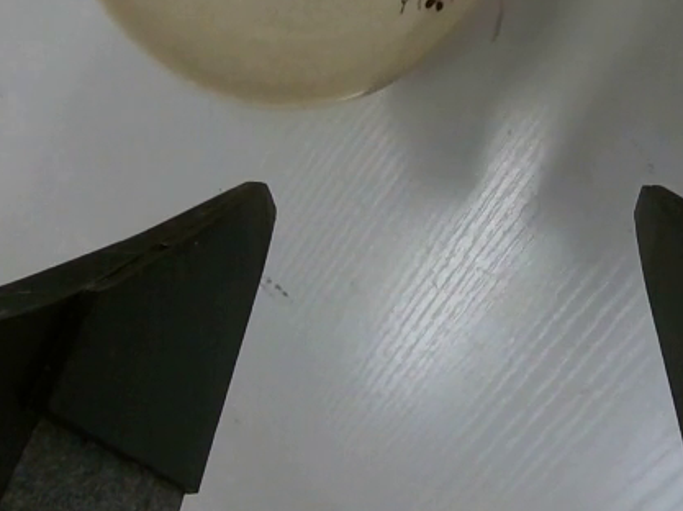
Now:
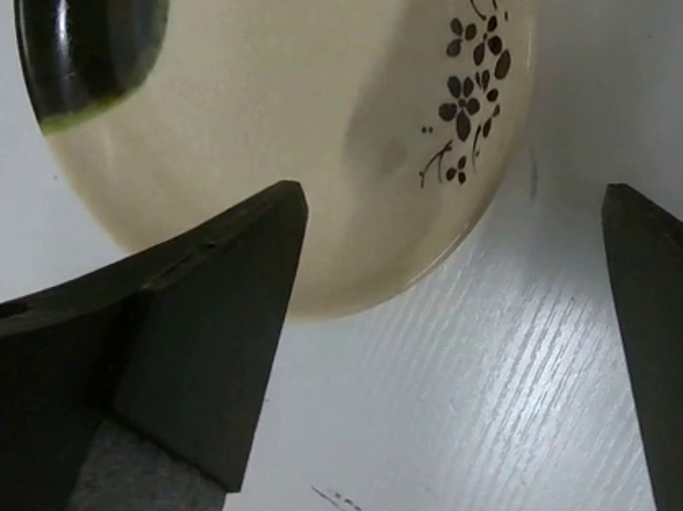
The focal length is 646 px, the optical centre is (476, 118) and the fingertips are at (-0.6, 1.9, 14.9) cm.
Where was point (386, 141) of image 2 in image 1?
out of view
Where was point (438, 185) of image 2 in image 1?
[416, 12]
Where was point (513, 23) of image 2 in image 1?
out of view
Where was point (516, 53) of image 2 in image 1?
out of view
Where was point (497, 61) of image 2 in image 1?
out of view
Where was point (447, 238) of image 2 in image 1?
[417, 53]
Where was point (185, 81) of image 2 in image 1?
out of view
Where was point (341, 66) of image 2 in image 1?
out of view
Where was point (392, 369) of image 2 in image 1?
[340, 171]
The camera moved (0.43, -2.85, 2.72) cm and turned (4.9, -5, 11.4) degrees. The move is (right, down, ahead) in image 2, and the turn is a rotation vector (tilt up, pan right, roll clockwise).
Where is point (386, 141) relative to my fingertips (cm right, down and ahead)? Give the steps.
In image 1: out of view, so can't triangulate
Depth ≈ 16.5 cm
Right of the camera = (x − centre x) × depth ÷ focal length = (386 − 476) × 16.5 ÷ 646 = -2.3 cm
Down from the camera = (y − centre y) × depth ÷ focal length = (141 − 118) × 16.5 ÷ 646 = 0.6 cm
Offset = (right, down, depth) − fingertips = (-2.3, 0.6, 16.5) − (-0.6, 1.9, 14.9) = (-1.7, -1.3, 1.6) cm
Between the fingers? no
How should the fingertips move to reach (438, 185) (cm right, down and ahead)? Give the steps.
In image 1: (416, 12)
Lens distortion: small
With the camera's turn undone = (416, 12) rotated by (-4.9, 5, -11.4) degrees = (459, 76)
Parallax in y = 76 − 185 = -109 px
Pixels from centre = 76 − 118 = -42 px
Depth = (focal length × move down − pixels from centre × move ahead) ÷ parallax = (646 × (-2.85) − (-42) × 2.72) ÷ (-109) = (-1841.1 − (-114.24)) ÷ (-109) = -1726.86 ÷ (-109) = 15.8 cm
Right of the camera = (x − centre x) × depth ÷ focal length = (438 − 476) × 15.8 ÷ 646 = -0.9 cm
Down from the camera = (y − centre y) × depth ÷ focal length = (185 − 118) × 15.8 ÷ 646 = 1.6 cm
Offset = (right, down, depth) − fingertips = (-0.9, 1.6, 15.8) − (-0.6, 1.9, 14.9) = (-0.3, -0.3, 0.9) cm
Between the fingers? maybe
